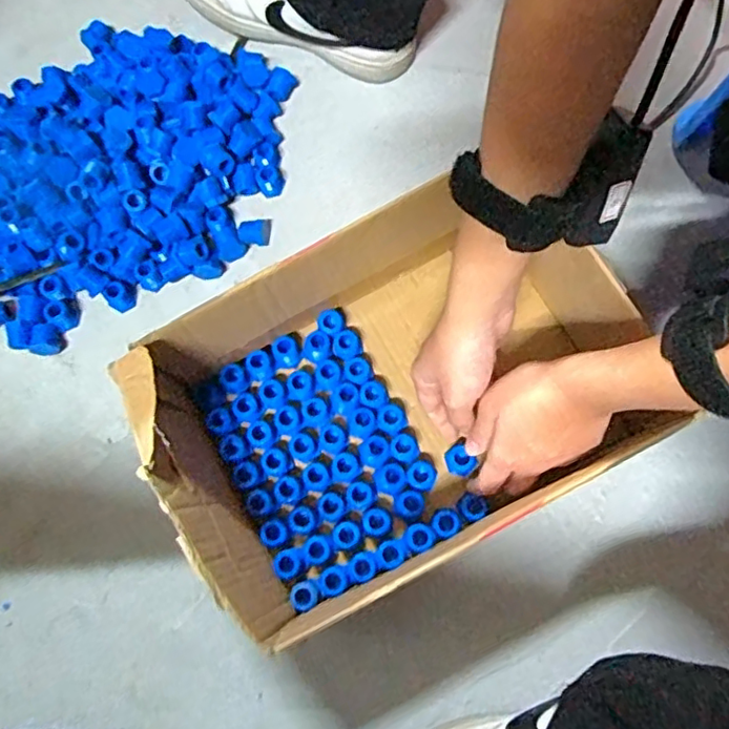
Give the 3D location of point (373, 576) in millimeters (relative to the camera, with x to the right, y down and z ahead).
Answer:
(6, 151, 446)

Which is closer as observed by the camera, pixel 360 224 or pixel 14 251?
pixel 360 224

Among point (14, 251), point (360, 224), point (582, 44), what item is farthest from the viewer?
point (14, 251)

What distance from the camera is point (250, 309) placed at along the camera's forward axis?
437mm

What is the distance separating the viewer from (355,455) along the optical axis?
481 millimetres

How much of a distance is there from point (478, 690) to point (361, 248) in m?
0.327

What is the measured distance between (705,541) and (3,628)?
535 mm

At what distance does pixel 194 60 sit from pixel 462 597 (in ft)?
1.708

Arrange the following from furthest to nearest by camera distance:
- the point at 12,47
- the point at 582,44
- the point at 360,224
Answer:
the point at 12,47, the point at 360,224, the point at 582,44

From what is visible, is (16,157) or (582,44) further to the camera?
(16,157)

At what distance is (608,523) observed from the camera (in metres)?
0.476

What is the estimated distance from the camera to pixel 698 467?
0.476 m

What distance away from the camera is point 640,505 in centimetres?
47.6

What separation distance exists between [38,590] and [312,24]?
0.510 metres

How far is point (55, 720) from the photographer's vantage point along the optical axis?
447 mm

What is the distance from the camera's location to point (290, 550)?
463mm

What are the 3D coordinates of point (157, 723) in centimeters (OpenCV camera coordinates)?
(-14.8, 25.7, 44.7)

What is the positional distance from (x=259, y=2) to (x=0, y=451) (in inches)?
17.36

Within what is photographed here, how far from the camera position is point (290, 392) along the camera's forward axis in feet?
1.616

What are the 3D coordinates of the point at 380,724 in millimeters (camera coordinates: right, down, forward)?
(12, 258, 448)

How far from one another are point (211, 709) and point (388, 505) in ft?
0.630

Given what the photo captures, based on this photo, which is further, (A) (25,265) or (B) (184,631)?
(A) (25,265)

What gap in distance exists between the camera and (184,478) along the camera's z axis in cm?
40.8
